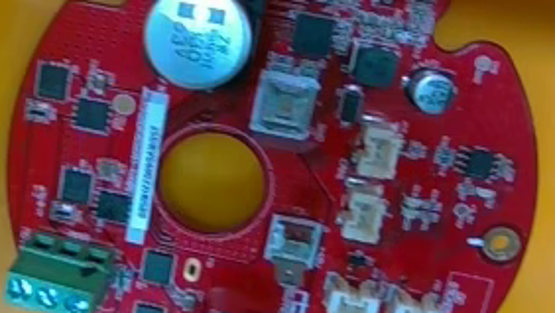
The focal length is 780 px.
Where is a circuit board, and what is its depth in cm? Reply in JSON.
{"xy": [398, 201], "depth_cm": 13.2}
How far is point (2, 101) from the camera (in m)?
0.139
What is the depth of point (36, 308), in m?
0.131
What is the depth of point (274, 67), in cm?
13.0
